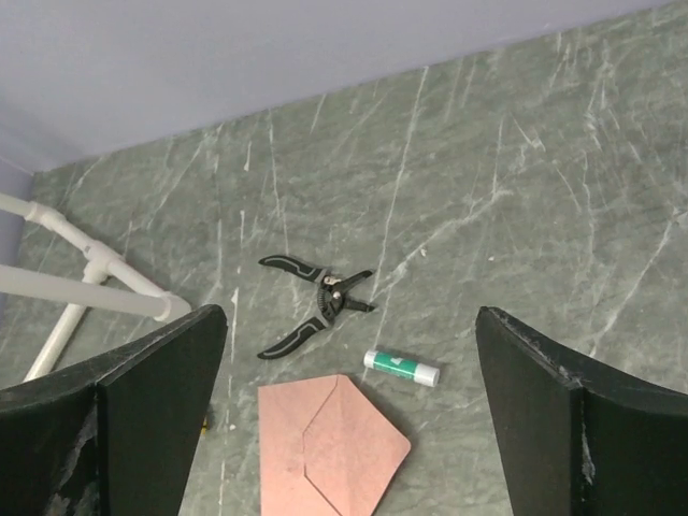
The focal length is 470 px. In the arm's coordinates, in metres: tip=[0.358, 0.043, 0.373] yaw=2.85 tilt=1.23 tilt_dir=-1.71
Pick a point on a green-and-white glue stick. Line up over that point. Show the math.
Green-and-white glue stick: pixel (409, 370)
Where the gripper would land: (511, 383)
Error right in the image ~ -0.100 m
Error up in the image ~ 0.014 m
Image right, in the arm's axes = (cos(yaw), sin(yaw)) = (cos(2.85), sin(2.85)) = (-0.958, 0.287)
Image up, in the arm's axes = (-sin(yaw), cos(yaw)) = (-0.287, -0.958)
Move = error right * image right + error up * image up = -0.100 * (-0.958, 0.287) + 0.014 * (-0.287, -0.958) = (0.092, -0.042) m
Target = tip + move = (0.358, 0.043) + (0.092, -0.042) = (0.450, 0.001) m
Length of the move = sqrt(0.092**2 + (-0.042)**2) = 0.101 m
Lined up before the move (within 0.02 m)? 0.101 >= 0.02, so no
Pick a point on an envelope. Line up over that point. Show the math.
Envelope: pixel (332, 448)
Where the gripper would land: (511, 383)
Error right in the image ~ -0.197 m
Error up in the image ~ -0.066 m
Image right, in the arm's axes = (cos(yaw), sin(yaw)) = (cos(2.85), sin(2.85)) = (-0.958, 0.287)
Image up, in the arm's axes = (-sin(yaw), cos(yaw)) = (-0.287, -0.958)
Move = error right * image right + error up * image up = -0.197 * (-0.958, 0.287) + (-0.066) * (-0.287, -0.958) = (0.208, 0.007) m
Target = tip + move = (0.358, 0.043) + (0.208, 0.007) = (0.566, 0.050) m
Length of the move = sqrt(0.208**2 + 0.007**2) = 0.208 m
Lined up before the move (within 0.02 m)? 0.208 >= 0.02, so no
